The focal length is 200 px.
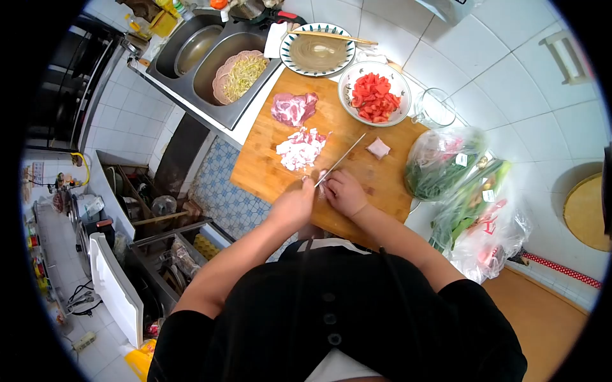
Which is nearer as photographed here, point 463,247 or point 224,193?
point 463,247

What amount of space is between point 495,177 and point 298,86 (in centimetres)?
62.4

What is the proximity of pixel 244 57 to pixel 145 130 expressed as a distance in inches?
47.88

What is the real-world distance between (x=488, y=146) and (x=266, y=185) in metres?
0.68

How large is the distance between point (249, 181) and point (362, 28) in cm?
52.6

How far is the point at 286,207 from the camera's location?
1.188ft

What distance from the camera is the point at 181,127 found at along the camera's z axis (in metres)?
1.20

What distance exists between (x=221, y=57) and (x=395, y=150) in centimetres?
69.8

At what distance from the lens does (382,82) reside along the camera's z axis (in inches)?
16.97

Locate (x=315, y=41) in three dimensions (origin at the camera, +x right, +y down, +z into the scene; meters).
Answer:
(-0.014, -0.426, 0.443)

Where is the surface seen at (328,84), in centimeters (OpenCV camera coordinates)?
(2.4, -28.9, 47.6)

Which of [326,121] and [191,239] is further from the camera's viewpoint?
[191,239]

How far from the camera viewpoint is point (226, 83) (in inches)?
25.01

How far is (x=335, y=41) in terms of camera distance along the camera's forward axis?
0.44m

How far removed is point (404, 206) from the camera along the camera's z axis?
1.560 ft

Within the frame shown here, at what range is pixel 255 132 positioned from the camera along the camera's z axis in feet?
1.59

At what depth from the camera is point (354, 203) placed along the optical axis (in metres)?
0.43

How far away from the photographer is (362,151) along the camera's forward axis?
480 millimetres

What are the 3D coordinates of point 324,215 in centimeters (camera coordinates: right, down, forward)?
(1.3, 6.3, 50.0)

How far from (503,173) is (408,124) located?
13.79 inches

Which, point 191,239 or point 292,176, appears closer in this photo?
point 292,176
